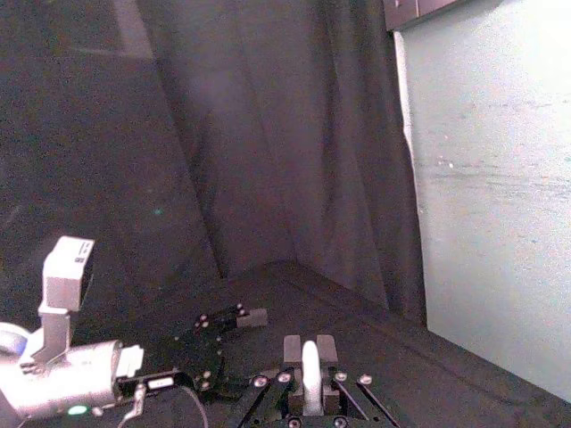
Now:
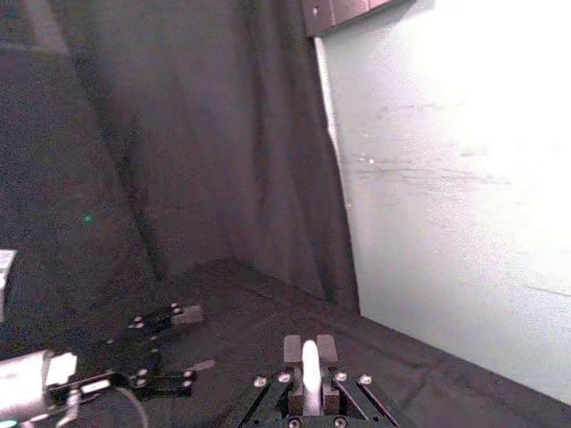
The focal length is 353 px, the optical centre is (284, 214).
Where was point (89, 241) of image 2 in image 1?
[160, 234]
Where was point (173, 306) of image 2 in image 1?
[238, 307]
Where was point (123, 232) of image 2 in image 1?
[191, 227]
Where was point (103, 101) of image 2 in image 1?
[178, 99]
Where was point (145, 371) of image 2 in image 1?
[210, 374]
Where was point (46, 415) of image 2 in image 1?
[115, 404]
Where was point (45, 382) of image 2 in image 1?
[114, 373]
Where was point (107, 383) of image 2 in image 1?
[172, 381]
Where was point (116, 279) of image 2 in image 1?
[182, 272]
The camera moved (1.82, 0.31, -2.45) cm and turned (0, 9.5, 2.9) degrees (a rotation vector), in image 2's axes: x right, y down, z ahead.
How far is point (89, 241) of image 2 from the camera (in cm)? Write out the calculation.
Match in image 1: (160, 234)
Lens distortion: small
Without the rotation = (160, 234) rotated by (0, -9.5, -2.9) degrees = (91, 244)
Shift in y = 244 - 241 = 3 px, too small to triangulate
Estimated depth ≈ 72.5 cm
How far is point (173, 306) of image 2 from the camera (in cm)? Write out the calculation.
Match in image 1: (238, 307)
Lens distortion: small
Without the rotation = (238, 307) rotated by (0, -9.5, -2.9) degrees = (182, 314)
Shift in x = 182 - 173 = 9 px, too small to triangulate
Estimated depth ≈ 41.1 cm
